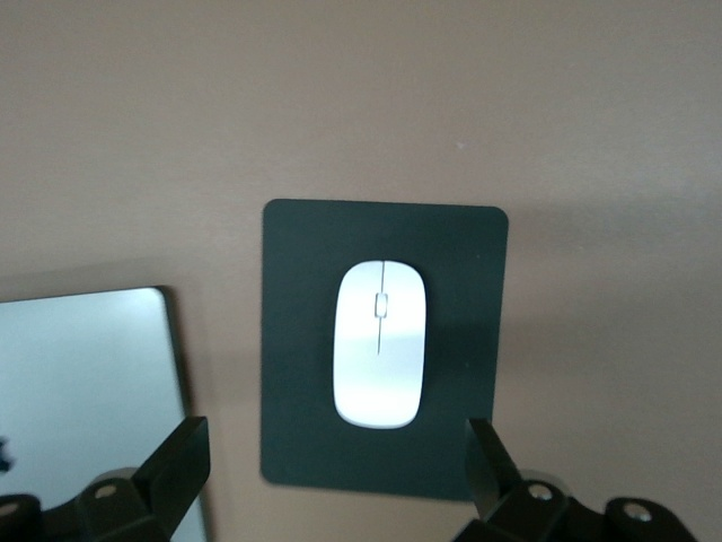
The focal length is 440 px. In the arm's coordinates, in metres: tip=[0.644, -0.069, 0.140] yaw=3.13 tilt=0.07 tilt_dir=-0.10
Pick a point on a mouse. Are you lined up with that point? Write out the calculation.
Mouse: at (379, 332)
Where the gripper would land: (363, 354)
Offset right in the image ≈ 0.011 m
Offset up in the image ≈ 0.015 m
Image right, in the arm's axes = (cos(yaw), sin(yaw)) = (cos(3.13), sin(3.13)) = (-1.000, 0.012)
Image up, in the arm's axes = (-sin(yaw), cos(yaw)) = (-0.012, -1.000)
Move = offset right * image right + offset up * image up = 0.011 * (-1.000, 0.012) + 0.015 * (-0.012, -1.000) = (-0.011, -0.015) m
New position = tip + move = (0.644, -0.069) + (-0.011, -0.015) = (0.633, -0.084) m
Length of the move = sqrt((-0.011)^2 + (-0.015)^2) = 0.019 m
Lined up (within 0.02 m)? 0.019 < 0.02, so yes
